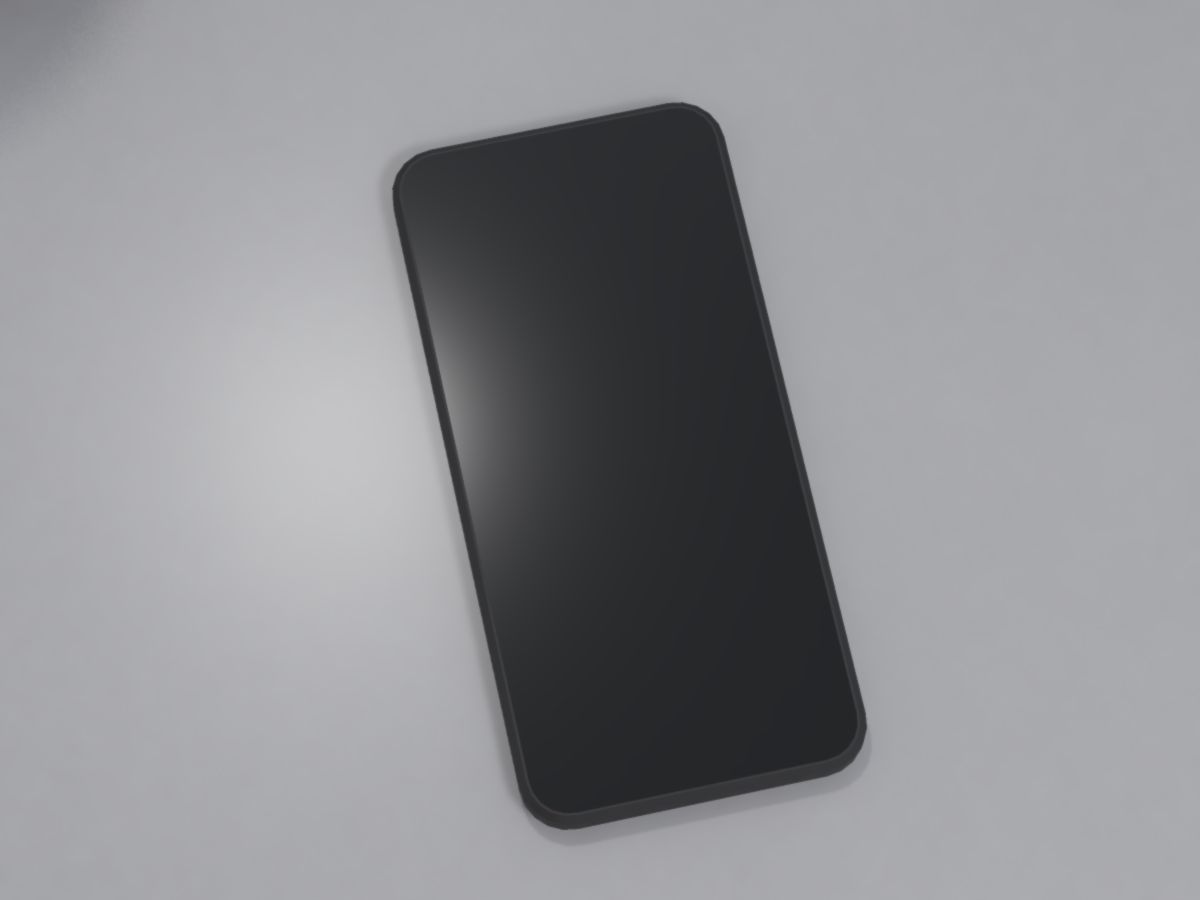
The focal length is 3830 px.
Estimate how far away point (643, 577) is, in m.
0.769
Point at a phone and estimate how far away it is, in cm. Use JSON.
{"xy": [626, 467], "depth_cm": 77.6}
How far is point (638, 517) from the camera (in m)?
0.773
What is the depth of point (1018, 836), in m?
0.763
